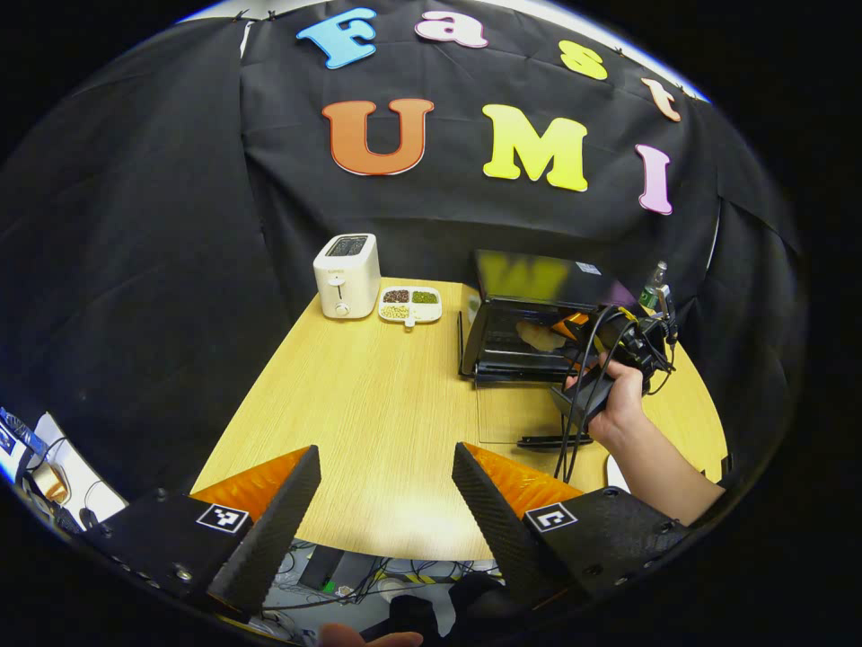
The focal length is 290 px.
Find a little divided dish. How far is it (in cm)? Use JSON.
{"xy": [409, 304], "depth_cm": 67.1}
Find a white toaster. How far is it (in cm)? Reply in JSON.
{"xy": [345, 263], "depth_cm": 55.3}
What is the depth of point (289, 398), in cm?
44.9
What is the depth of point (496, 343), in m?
0.490
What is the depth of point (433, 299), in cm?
68.3
